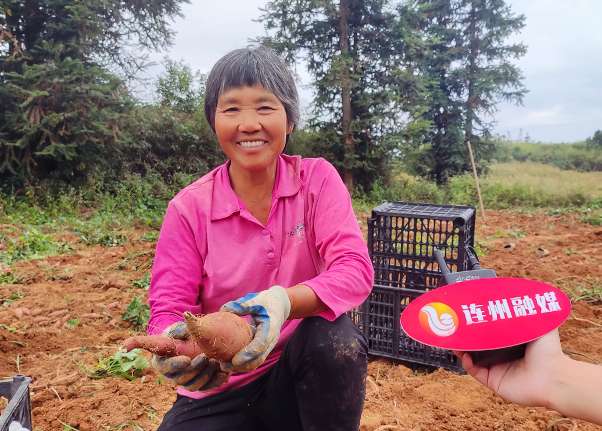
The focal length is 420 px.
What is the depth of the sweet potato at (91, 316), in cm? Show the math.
Endpoints: (80, 315), (100, 315)
Real size ≈ 13.1 cm
Size in the image = 100 - 80 = 20 px
Distance from the camera = focal length * real size / size in the image = 420 * 13.1 / 20 = 275.1 cm
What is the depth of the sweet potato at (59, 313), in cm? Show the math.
Endpoints: (48, 316), (68, 311)
Real size ≈ 13.9 cm
Size in the image = sqrt((68 - 48)^2 + (316 - 311)^2) = 21 px
Distance from the camera = focal length * real size / size in the image = 420 * 13.9 / 21 = 278.0 cm
